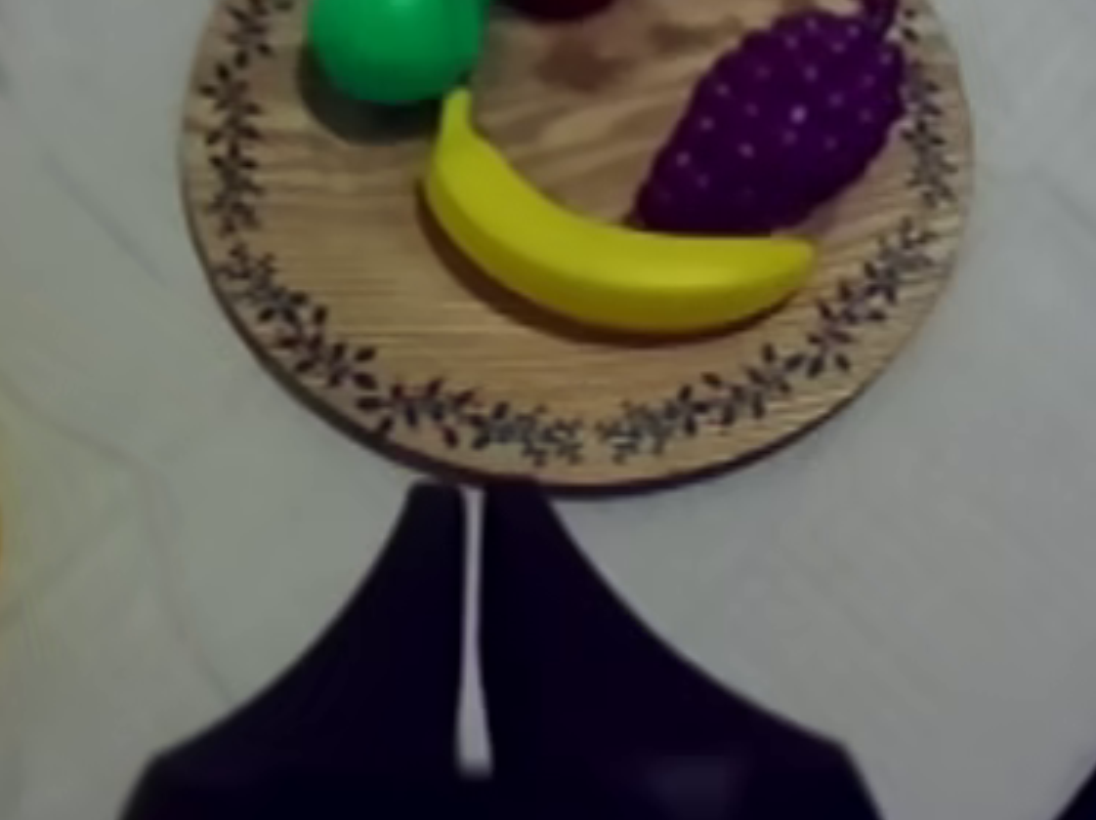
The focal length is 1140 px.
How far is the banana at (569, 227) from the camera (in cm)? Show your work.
Physical span ≈ 13.3 cm
Opposite edges: (428, 165), (760, 312)
Span in pixels = √((760 - 428)² + (312 - 165)²) = 363 px
Distance from the camera = focal length · physical span / span in pixels = 1140 · 13.3 / 363 = 41.8 cm
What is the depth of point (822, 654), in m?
0.37
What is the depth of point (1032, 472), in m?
0.39
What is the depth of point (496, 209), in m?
0.41
